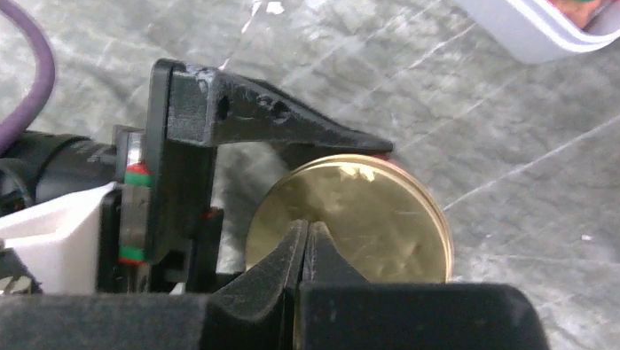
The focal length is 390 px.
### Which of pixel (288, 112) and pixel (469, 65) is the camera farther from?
Pixel (469, 65)

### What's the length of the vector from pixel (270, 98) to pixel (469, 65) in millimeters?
Approx. 111mm

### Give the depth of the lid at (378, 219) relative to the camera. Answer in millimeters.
Approx. 144mm

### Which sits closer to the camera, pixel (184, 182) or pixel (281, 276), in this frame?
Pixel (281, 276)

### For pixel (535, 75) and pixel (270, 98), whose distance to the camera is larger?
Pixel (535, 75)

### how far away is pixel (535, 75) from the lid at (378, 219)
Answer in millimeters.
Approx. 113mm

